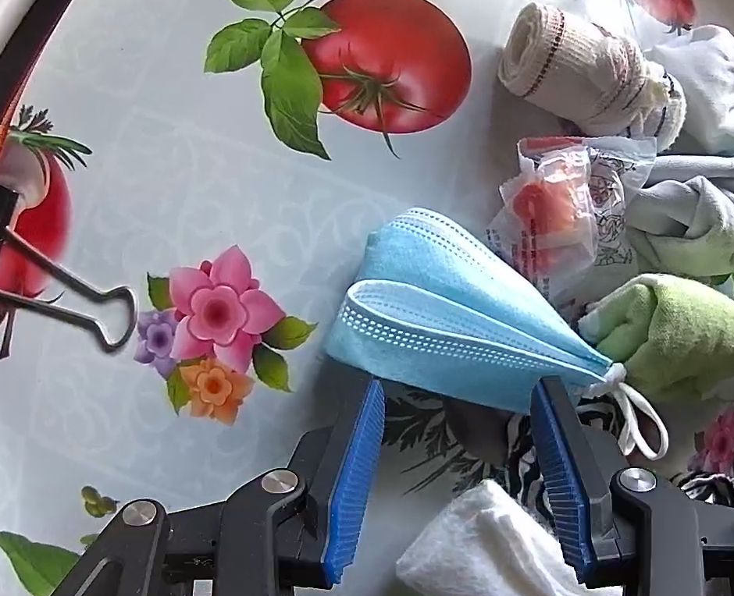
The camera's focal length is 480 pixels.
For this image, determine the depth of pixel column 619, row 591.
13.6 centimetres

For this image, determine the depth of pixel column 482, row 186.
17.5 centimetres

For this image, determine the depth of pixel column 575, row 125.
18.4 centimetres

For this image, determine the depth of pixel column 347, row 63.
16.7 centimetres

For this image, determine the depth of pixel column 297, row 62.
16.3 centimetres

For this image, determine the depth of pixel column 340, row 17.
16.7 centimetres

